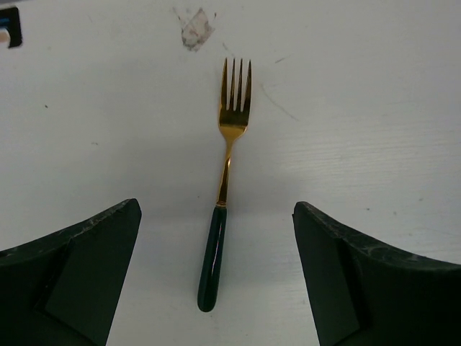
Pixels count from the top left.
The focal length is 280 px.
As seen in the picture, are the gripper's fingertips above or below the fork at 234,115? The gripper's fingertips appear below the fork at 234,115 in the picture.
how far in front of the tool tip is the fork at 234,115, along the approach 9.1 centimeters from the fingertips.
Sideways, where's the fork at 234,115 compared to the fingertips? Best guess: 1.2 centimeters to the right.
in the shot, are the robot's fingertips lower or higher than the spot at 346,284 The robot's fingertips are higher in the shot.
